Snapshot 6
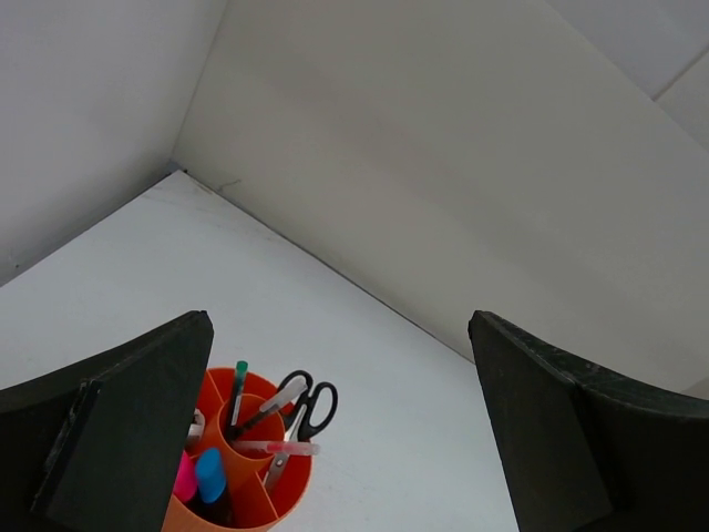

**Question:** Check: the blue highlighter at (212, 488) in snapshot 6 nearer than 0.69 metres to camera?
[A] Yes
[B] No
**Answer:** [A] Yes

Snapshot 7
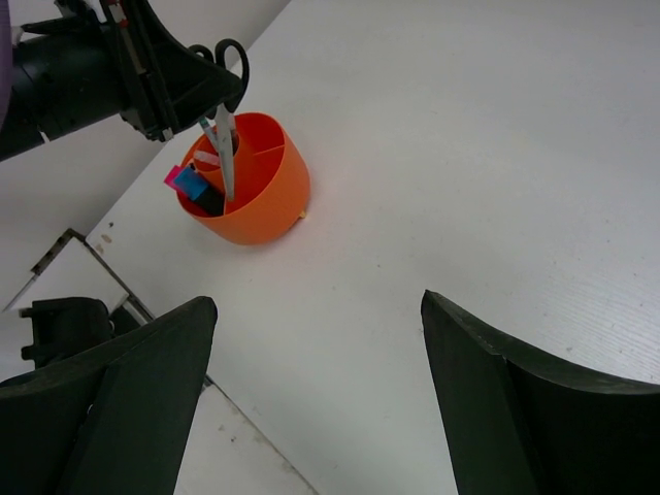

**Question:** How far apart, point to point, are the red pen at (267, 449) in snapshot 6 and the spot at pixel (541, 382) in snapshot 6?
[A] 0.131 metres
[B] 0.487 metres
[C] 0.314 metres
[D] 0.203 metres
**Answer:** [C] 0.314 metres

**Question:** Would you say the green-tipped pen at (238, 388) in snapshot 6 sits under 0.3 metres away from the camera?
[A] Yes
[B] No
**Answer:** [B] No

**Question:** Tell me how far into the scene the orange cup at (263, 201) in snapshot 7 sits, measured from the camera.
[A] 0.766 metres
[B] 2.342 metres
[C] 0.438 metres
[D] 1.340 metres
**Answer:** [C] 0.438 metres

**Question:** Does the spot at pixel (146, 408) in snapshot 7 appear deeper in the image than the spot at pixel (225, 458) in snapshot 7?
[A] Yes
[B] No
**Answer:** [B] No

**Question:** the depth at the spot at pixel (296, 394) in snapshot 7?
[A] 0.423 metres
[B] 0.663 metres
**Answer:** [A] 0.423 metres

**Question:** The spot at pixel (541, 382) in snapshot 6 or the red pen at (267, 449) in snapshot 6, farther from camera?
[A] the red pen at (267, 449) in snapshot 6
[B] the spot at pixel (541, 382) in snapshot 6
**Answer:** [A] the red pen at (267, 449) in snapshot 6

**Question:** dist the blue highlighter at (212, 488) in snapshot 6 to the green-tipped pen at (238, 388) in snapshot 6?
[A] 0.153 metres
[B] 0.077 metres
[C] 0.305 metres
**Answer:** [B] 0.077 metres

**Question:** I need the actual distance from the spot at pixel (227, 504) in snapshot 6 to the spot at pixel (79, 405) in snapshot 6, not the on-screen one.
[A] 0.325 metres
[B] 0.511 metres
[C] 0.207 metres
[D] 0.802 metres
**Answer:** [A] 0.325 metres

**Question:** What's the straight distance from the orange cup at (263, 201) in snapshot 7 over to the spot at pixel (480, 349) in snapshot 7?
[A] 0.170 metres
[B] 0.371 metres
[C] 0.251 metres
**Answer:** [B] 0.371 metres

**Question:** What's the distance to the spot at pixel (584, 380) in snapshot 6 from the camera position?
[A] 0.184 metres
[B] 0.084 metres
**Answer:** [B] 0.084 metres

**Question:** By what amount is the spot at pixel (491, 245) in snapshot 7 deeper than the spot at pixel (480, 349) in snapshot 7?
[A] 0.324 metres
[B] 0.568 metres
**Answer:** [A] 0.324 metres

